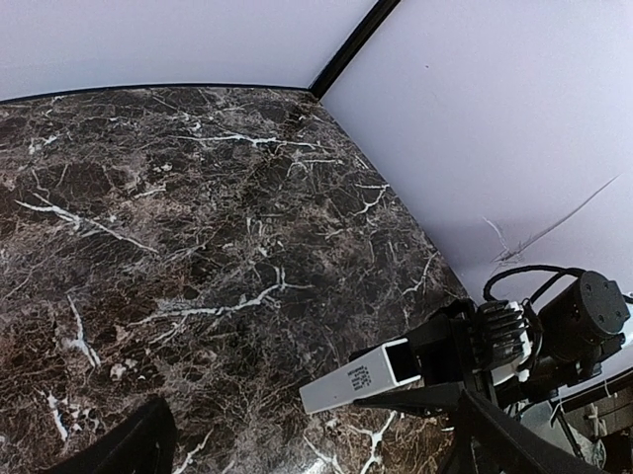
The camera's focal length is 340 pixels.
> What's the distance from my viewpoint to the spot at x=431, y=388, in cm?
about 21.6 centimetres
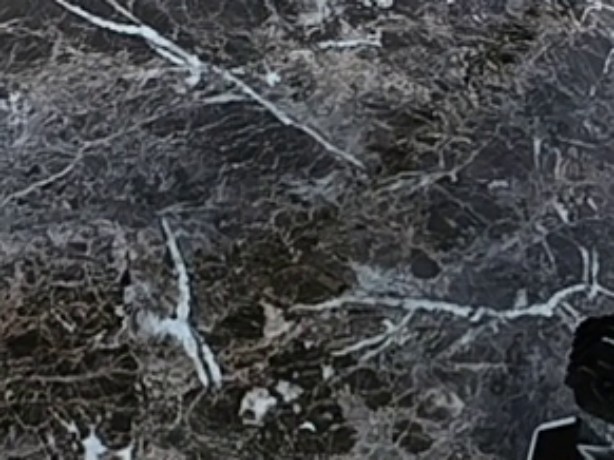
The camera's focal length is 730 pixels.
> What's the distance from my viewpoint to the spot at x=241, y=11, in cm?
about 36.4 centimetres
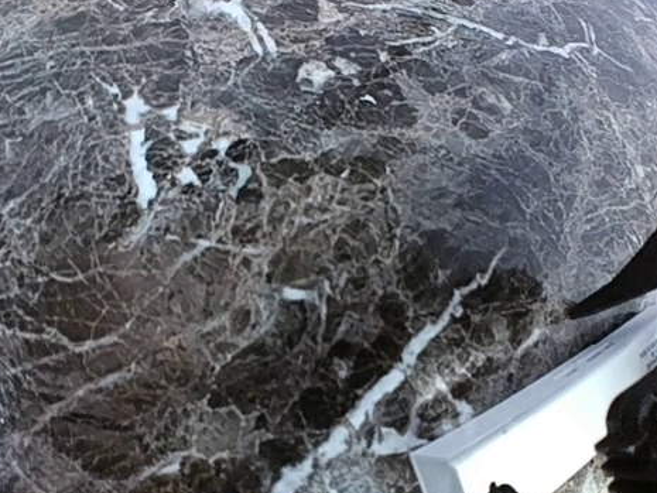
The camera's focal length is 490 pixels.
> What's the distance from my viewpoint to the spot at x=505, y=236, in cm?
about 18.3 centimetres
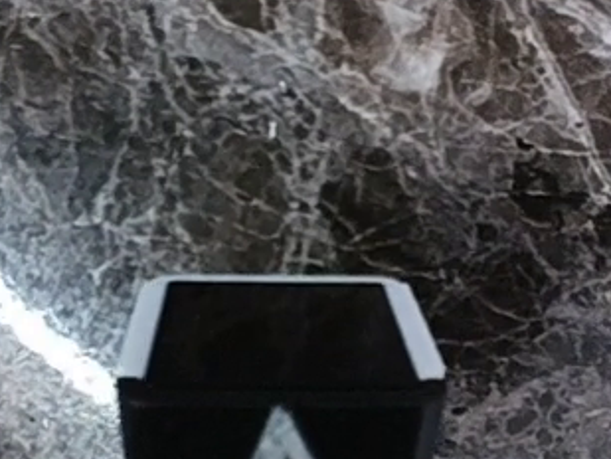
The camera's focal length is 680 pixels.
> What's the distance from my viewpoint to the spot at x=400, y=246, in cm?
about 10.3 centimetres
